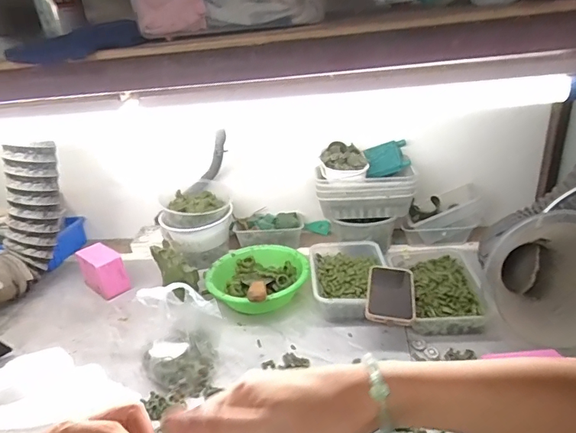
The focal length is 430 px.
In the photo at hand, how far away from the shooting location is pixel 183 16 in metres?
0.487

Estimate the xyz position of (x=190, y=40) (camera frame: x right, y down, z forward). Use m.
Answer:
(-0.114, -0.206, 0.501)

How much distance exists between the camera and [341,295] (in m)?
0.811

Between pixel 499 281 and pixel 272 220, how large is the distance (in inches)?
20.17

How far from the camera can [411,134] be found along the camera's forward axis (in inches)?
46.69

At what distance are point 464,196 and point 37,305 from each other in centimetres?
101.7

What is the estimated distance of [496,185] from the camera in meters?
1.141

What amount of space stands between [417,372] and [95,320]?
2.535 ft

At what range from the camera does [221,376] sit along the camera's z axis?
70.8cm

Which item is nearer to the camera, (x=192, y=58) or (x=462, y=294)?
(x=192, y=58)

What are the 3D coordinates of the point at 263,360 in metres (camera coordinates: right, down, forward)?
(-0.041, 0.243, 0.722)

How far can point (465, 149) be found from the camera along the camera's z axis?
3.608ft

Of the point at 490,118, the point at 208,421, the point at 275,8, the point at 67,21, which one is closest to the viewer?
the point at 208,421

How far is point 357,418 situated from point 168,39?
0.452 meters

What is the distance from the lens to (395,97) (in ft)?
3.719

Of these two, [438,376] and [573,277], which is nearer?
[438,376]

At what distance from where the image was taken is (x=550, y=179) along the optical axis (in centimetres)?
103.9

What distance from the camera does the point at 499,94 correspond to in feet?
2.526

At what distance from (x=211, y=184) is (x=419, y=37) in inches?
27.44

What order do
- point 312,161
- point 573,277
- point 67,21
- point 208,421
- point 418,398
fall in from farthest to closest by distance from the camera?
1. point 312,161
2. point 573,277
3. point 67,21
4. point 418,398
5. point 208,421

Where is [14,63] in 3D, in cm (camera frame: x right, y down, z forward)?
(-32.9, -18.4, 51.5)

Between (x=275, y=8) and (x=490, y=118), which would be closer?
(x=275, y=8)

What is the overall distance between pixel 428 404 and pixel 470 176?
3.290 ft
